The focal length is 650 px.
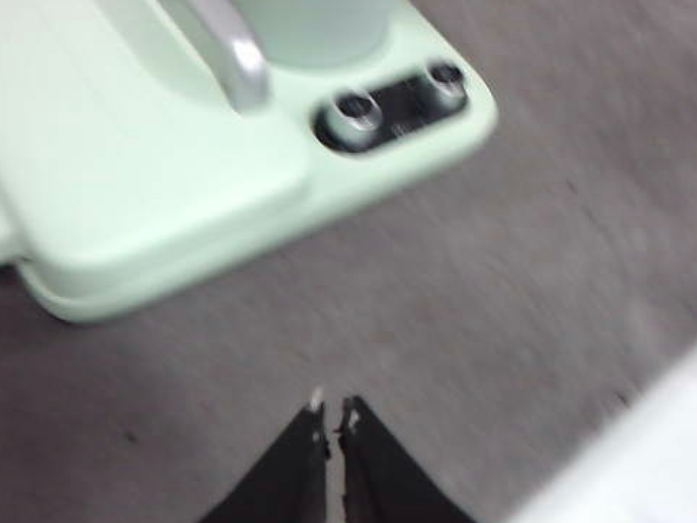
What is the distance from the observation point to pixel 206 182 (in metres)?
0.349

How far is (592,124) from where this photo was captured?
60.6 cm

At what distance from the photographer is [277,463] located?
9.5 centimetres

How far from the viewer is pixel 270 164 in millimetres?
368

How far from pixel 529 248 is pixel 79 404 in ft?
1.091

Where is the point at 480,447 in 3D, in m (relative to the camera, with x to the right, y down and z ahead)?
(0.081, 0.114, 0.405)

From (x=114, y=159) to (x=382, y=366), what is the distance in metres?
0.203

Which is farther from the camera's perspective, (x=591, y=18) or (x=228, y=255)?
(x=591, y=18)

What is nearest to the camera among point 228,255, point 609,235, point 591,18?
point 228,255

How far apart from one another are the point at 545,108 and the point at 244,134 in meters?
0.336

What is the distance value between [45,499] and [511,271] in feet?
1.101

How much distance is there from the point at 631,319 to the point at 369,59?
0.272 m

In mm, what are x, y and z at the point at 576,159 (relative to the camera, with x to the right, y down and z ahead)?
(198, -89, 574)

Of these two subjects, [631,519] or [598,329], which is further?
[598,329]

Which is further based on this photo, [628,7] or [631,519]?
[628,7]

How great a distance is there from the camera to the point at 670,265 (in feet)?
1.744

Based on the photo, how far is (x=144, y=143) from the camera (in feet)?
1.148

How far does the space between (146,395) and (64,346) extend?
55 millimetres

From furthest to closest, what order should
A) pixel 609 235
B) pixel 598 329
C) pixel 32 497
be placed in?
pixel 609 235
pixel 598 329
pixel 32 497

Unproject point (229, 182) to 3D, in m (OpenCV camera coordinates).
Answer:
(-0.065, -0.043, 0.354)

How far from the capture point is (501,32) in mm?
647

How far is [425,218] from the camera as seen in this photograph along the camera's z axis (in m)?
0.493

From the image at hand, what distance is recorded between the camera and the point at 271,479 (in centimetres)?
9.0
